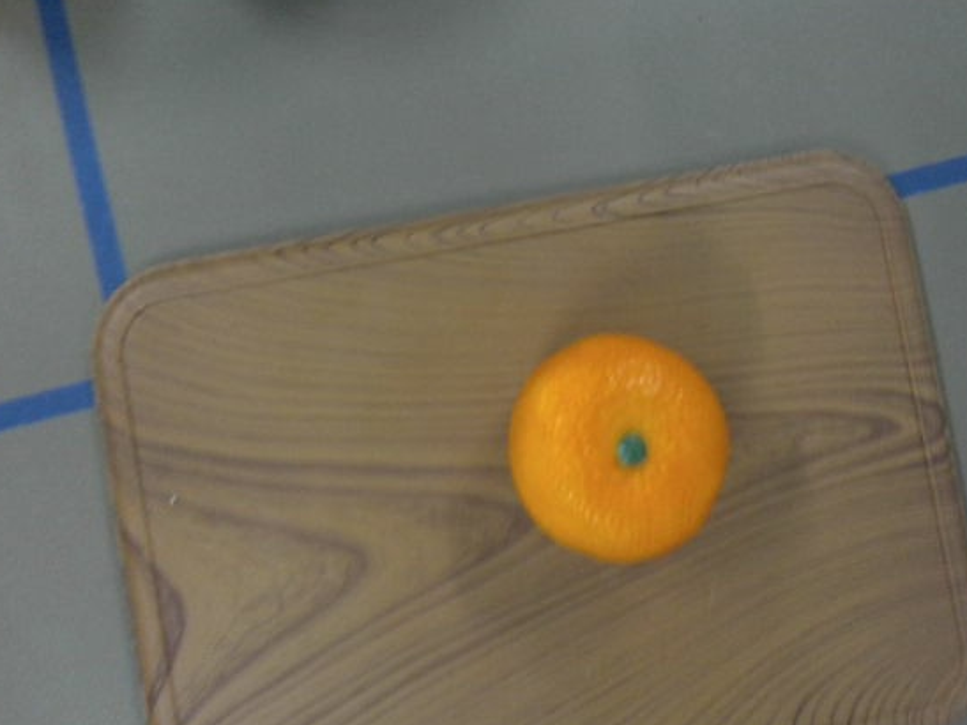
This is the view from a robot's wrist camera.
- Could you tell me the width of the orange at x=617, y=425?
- About 6.8 cm
